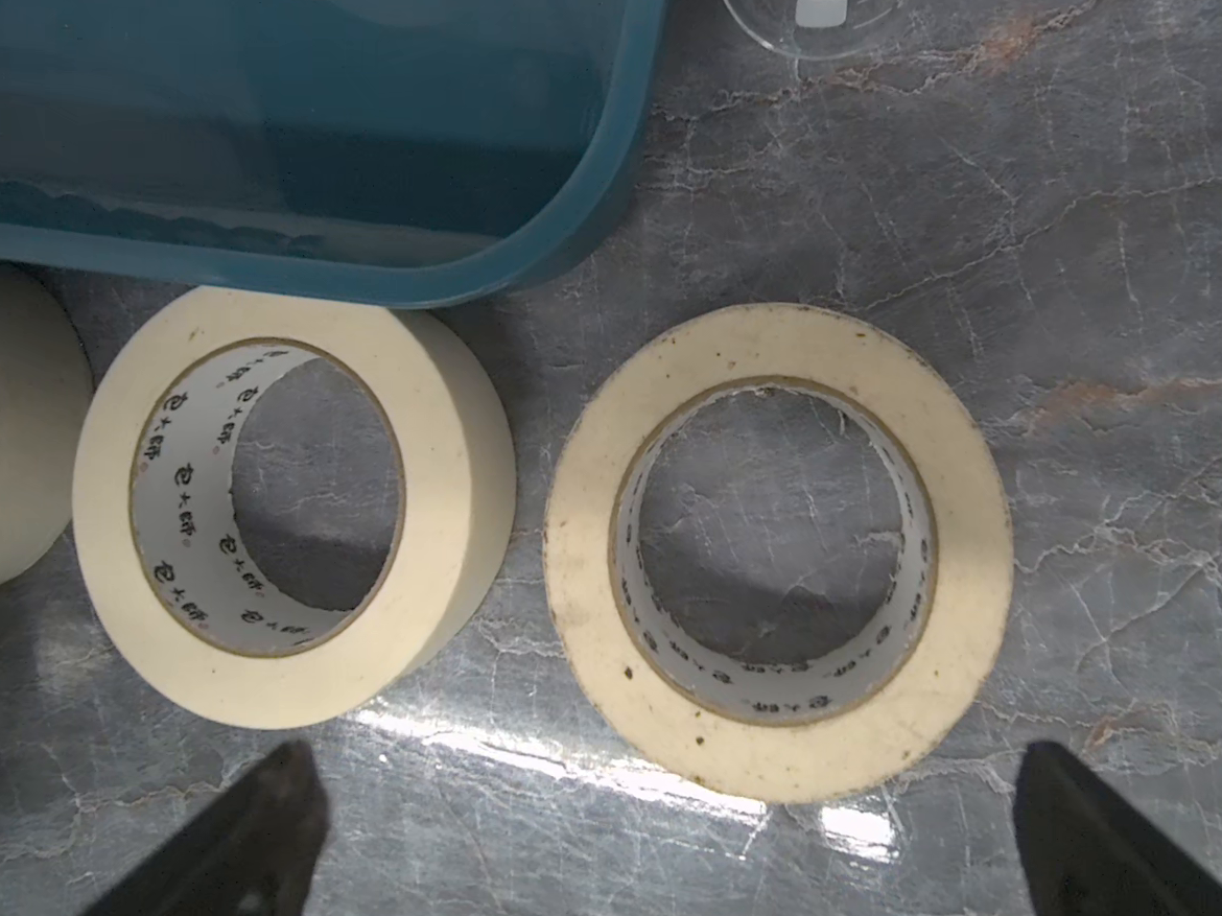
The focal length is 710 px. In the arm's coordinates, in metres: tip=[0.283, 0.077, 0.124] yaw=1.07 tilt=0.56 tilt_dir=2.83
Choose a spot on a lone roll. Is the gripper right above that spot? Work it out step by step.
Lone roll: at (777, 549)
Going straight down, the gripper lands at: (709, 598)
Offset right in the picture ≈ 0.020 m
Offset up in the picture ≈ 0.015 m
Picture right, in the arm's axes = (cos(yaw), sin(yaw)) = (cos(1.07), sin(1.07)) = (0.480, 0.877)
Picture up, in the arm's axes = (-sin(yaw), cos(yaw)) = (-0.877, 0.480)
Move = offset right × picture right + offset up × picture up = 0.020 × (0.480, 0.877) + 0.015 × (-0.877, 0.480) = (-0.004, 0.025) m
New position = tip + move = (0.283, 0.077) + (-0.004, 0.025) = (0.279, 0.102) m
Length of the move = √((-0.004)² + 0.025²) = 0.025 m
Lined up (within 0.02 m)? 0.025 ≥ 0.02, so no
